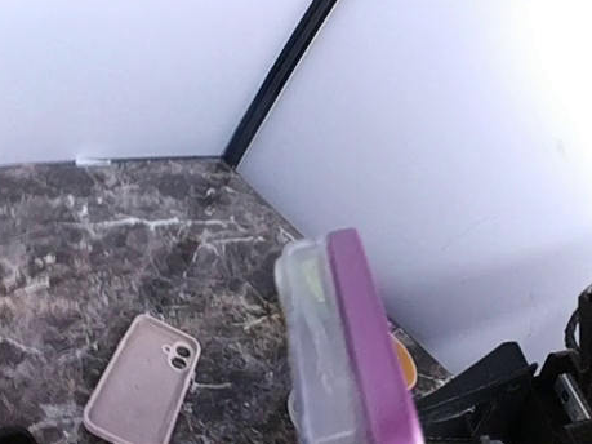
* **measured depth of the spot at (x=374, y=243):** 31.6 inches
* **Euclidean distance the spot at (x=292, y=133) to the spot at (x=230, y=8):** 11.6 inches
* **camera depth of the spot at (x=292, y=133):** 34.6 inches
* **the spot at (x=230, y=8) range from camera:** 25.8 inches
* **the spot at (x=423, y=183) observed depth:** 29.2 inches
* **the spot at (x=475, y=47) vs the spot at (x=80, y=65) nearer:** the spot at (x=80, y=65)
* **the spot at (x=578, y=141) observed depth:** 23.1 inches
